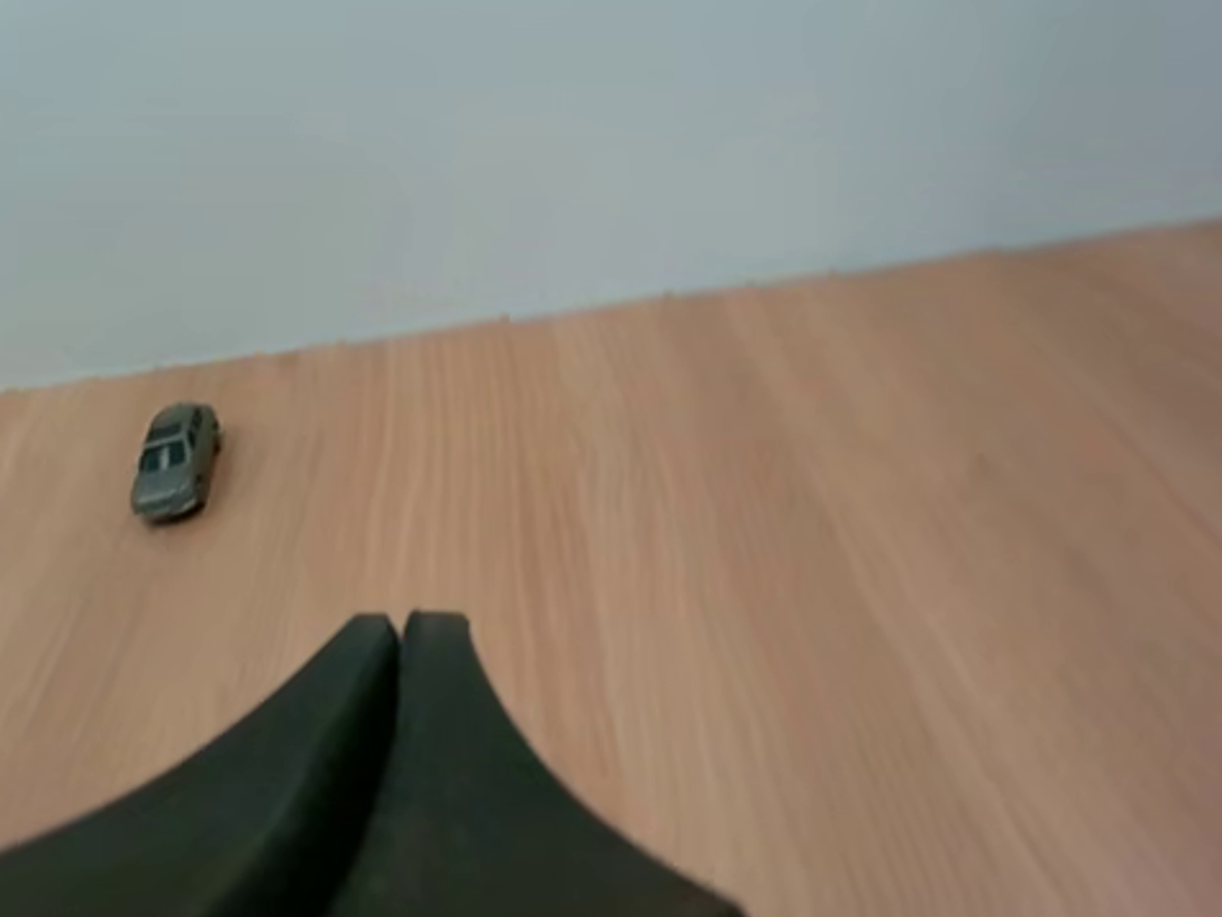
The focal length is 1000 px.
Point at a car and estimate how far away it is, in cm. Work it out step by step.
Position in the image: (183, 444)
Opposite edges: (142, 453), (212, 472)
Apparent size = sqrt((212 - 142)^2 + (472 - 453)^2) = 73 px
Real size: about 2.8 cm
Depth = focal length * real size / apparent size = 1000 * 2.8 / 73 = 38.4 cm
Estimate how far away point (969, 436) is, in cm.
36.8
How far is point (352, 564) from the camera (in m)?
0.355
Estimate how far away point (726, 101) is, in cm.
44.7
